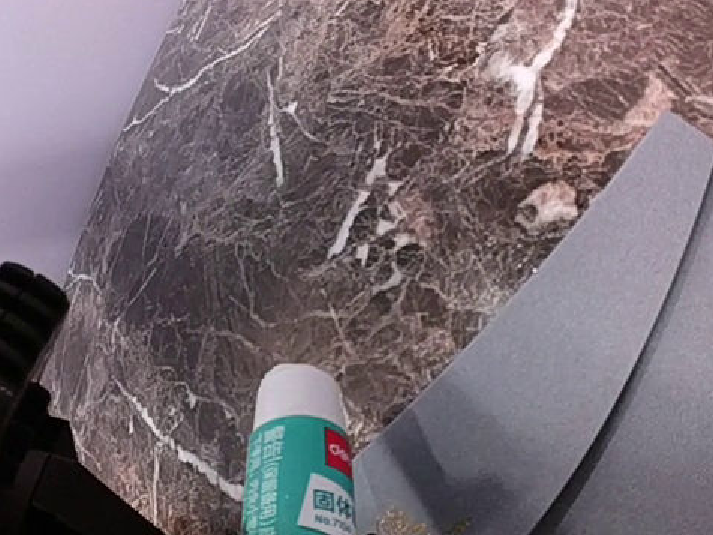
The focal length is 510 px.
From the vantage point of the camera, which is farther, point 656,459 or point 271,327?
point 271,327

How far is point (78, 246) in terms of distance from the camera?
0.485 m

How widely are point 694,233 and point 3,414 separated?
0.125 m

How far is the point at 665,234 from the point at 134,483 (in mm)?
257

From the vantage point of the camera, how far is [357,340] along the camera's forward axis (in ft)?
0.501

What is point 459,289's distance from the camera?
13.2 cm

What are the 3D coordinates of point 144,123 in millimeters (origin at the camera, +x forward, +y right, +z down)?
(425, -189, -133)

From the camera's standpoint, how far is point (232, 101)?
0.283 meters

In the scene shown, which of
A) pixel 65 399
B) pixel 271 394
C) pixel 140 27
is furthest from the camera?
pixel 140 27

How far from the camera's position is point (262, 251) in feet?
0.680

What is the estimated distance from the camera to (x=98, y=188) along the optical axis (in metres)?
0.486

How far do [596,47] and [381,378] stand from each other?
4.32 inches

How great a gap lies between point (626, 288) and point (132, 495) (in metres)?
0.245

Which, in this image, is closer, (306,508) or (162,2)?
(306,508)

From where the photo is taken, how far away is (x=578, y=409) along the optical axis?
98 mm

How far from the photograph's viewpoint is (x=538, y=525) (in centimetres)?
9.5

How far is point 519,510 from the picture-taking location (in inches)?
3.89

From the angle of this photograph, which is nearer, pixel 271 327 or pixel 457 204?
pixel 457 204

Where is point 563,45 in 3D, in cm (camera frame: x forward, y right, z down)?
(12.9, 6.0, -6.2)

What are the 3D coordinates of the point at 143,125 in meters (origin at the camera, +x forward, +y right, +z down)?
(0.429, -0.192, -0.133)

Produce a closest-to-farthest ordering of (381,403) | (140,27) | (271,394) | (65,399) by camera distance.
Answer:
(271,394)
(381,403)
(65,399)
(140,27)

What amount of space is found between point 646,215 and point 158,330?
0.238m

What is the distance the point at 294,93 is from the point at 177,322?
127 millimetres
